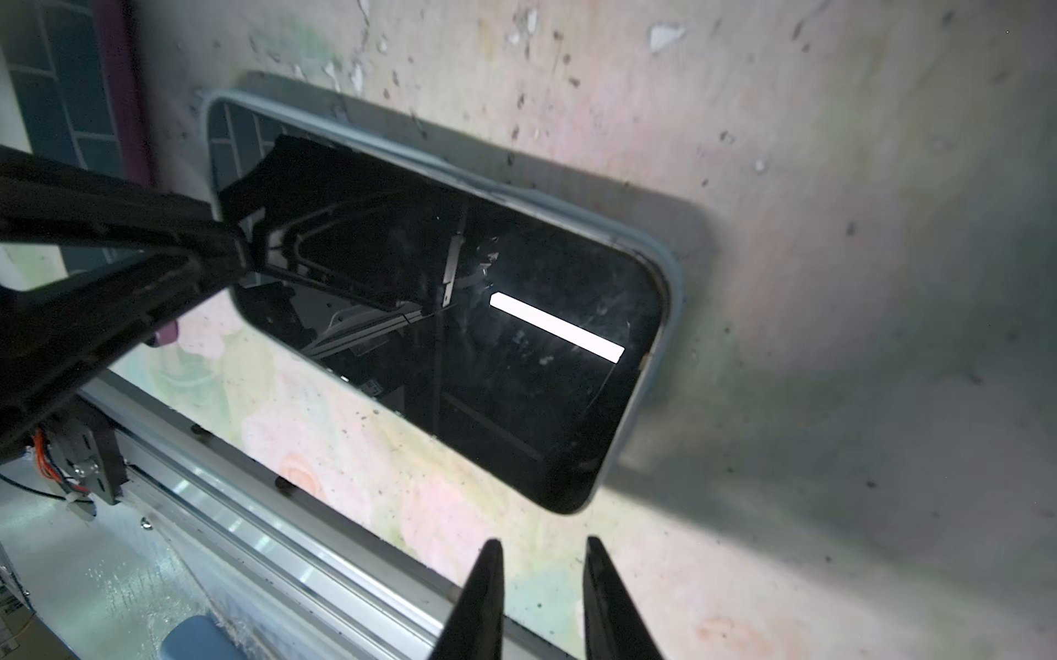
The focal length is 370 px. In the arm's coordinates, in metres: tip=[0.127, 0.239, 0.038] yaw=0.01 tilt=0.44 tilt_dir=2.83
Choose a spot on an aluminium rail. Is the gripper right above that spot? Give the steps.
Aluminium rail: at (257, 487)
Spot straight below the gripper: (557, 509)
Error right in the image ~ -0.173 m
Error up in the image ~ -0.054 m, after correcting for the viewing angle (in raw pixels, the point is above the landing spot)
Image right, in the arm's axes = (cos(yaw), sin(yaw)) = (cos(0.01), sin(0.01)) = (1.000, 0.010)
Image up, in the arm's axes = (-sin(yaw), cos(yaw)) = (-0.010, 1.000)
Move = error right * image right + error up * image up = -0.173 * (1.000, 0.010) + (-0.054) * (-0.010, 1.000) = (-0.172, -0.056) m
Target = tip + move = (0.127, 0.239) + (-0.172, -0.056) = (-0.045, 0.183) m
Distance to move = sqrt((-0.172)**2 + (-0.056)**2) = 0.181 m
Lined up (within 0.02 m)? 0.181 >= 0.02, so no
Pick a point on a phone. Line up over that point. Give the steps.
Phone: at (434, 319)
Spot straight below the gripper: (557, 509)
Error right in the image ~ -0.041 m
Error up in the image ~ 0.048 m
Image right, in the arm's axes = (cos(yaw), sin(yaw)) = (cos(0.01), sin(0.01)) = (1.000, 0.010)
Image up, in the arm's axes = (-sin(yaw), cos(yaw)) = (-0.010, 1.000)
Move = error right * image right + error up * image up = -0.041 * (1.000, 0.010) + 0.048 * (-0.010, 1.000) = (-0.041, 0.048) m
Target = tip + move = (0.127, 0.239) + (-0.041, 0.048) = (0.086, 0.287) m
Distance to move = sqrt((-0.041)**2 + 0.048**2) = 0.063 m
Lined up to begin with (within 0.02 m)? 0.063 >= 0.02, so no
